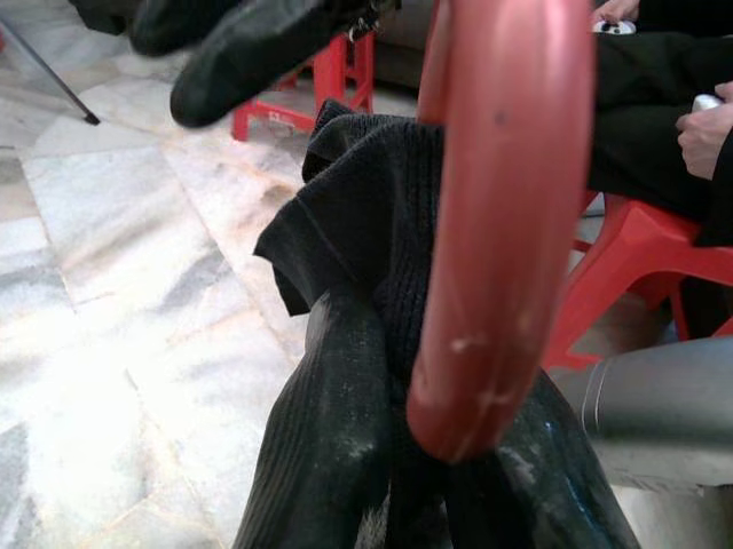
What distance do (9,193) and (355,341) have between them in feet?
4.39

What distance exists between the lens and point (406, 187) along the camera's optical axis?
0.07 meters

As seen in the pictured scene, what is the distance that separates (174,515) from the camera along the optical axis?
72.6 centimetres

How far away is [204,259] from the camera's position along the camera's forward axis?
103.3cm

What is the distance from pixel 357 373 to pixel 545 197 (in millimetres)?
33

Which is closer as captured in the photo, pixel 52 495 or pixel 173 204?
pixel 52 495

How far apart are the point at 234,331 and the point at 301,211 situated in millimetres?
872

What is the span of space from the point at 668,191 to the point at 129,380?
37.12 inches

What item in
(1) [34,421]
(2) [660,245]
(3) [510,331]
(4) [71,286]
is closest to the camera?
(3) [510,331]

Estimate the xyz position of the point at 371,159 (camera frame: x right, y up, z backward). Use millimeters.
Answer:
(0, 20, -82)

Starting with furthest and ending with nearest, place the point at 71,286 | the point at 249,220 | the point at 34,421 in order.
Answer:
1. the point at 249,220
2. the point at 71,286
3. the point at 34,421

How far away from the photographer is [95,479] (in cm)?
74.6

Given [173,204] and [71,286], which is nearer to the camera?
[71,286]

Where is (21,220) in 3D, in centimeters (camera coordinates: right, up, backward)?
(-79.0, 11.6, -104.3)

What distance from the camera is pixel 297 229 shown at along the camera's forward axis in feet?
0.38

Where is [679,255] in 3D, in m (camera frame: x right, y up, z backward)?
(0.440, 0.022, -0.648)

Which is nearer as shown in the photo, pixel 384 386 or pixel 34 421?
pixel 384 386

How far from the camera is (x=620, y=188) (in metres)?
0.68

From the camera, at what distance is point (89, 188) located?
1.12 meters

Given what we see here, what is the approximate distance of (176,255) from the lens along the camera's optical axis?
1031mm

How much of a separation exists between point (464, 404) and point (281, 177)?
121.8 centimetres

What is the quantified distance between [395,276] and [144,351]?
3.061ft

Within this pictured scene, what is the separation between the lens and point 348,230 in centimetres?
10.0
